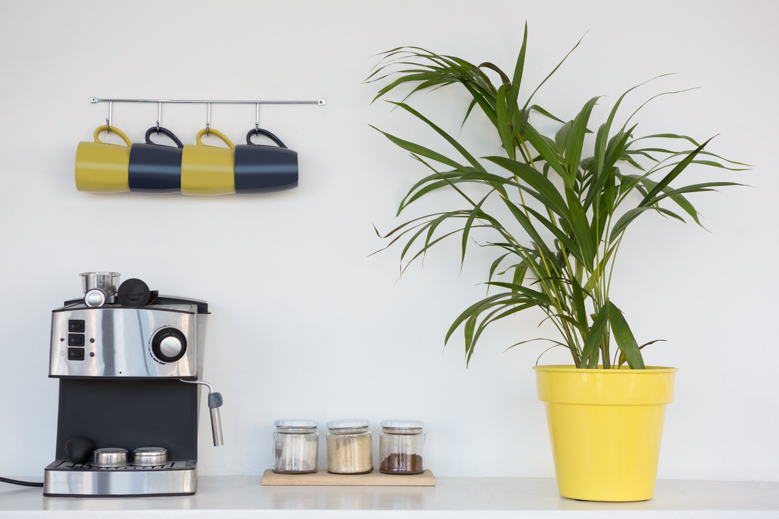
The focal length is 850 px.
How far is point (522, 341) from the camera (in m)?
1.433
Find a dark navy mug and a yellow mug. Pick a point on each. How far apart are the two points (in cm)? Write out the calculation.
Dark navy mug: at (264, 166), depth ≈ 138.5 cm
Yellow mug: at (208, 167), depth ≈ 138.1 cm
Difference across the image ≈ 9.0 cm
Depth difference = 138.5 − 138.1 = 0.4 cm
Total distance = √(difference across the image² + depth difference²) = √(9.0² + 0.4²) = 9.0 cm
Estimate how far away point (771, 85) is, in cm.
148.6
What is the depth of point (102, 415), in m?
1.274
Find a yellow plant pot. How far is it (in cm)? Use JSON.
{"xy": [606, 428], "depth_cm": 119.2}
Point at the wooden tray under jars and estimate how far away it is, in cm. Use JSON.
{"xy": [350, 479], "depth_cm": 130.3}
